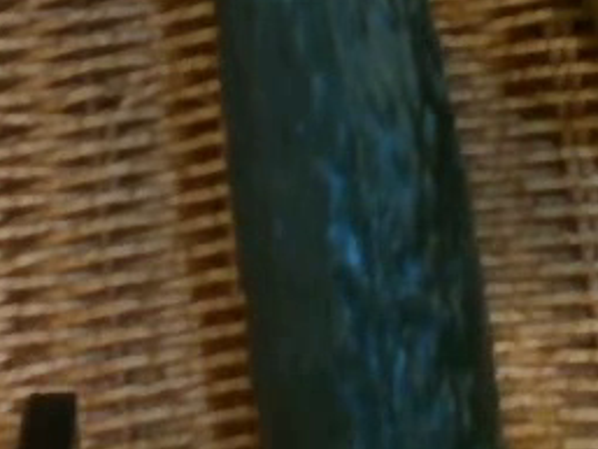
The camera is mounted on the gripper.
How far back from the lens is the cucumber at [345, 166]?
21 cm
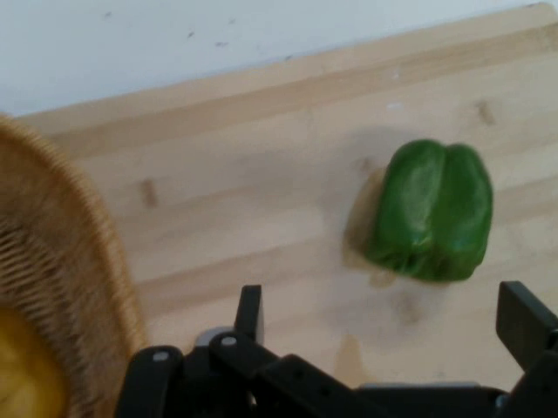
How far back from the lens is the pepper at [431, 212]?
30 cm
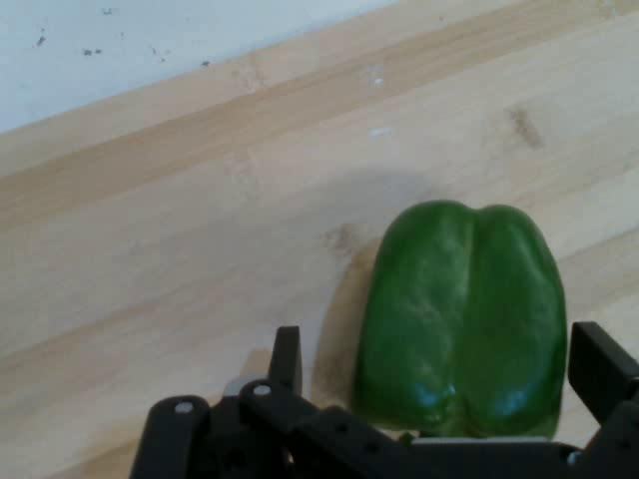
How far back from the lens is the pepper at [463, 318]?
19 cm
